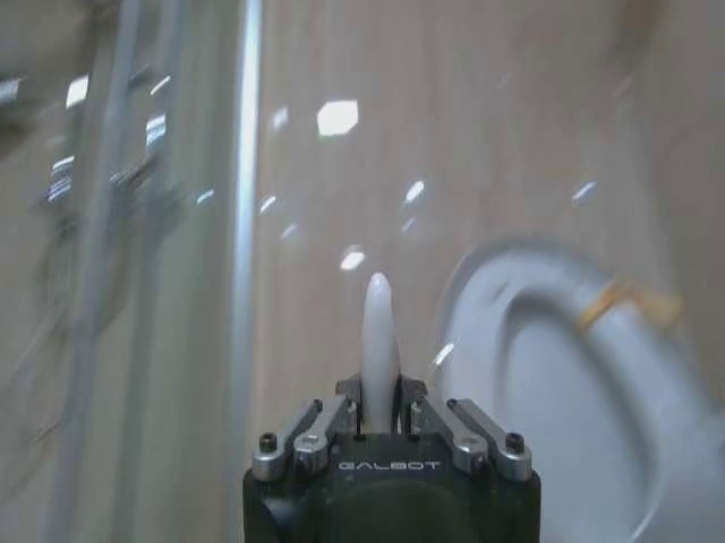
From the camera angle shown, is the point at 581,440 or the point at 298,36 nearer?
the point at 581,440

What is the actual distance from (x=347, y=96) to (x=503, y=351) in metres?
0.74

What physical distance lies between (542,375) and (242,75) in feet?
3.29

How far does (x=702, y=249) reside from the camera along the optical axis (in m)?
0.81

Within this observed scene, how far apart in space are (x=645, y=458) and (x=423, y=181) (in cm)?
64.2

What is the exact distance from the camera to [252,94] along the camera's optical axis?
1078 mm

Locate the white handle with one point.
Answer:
(377, 333)

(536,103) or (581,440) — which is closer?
(581,440)

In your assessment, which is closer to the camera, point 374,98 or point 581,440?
point 581,440

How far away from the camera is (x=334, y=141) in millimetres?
1022

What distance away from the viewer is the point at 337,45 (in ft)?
3.67

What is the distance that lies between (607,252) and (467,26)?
0.63 metres

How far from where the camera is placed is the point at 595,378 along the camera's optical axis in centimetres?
58.3

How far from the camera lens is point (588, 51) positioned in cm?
106.4

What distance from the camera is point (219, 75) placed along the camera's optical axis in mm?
1090

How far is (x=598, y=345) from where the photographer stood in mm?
584

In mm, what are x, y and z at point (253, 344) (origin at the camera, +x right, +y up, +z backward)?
(-272, -117, -877)

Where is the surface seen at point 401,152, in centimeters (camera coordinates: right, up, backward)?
(9.2, 25.7, -99.9)
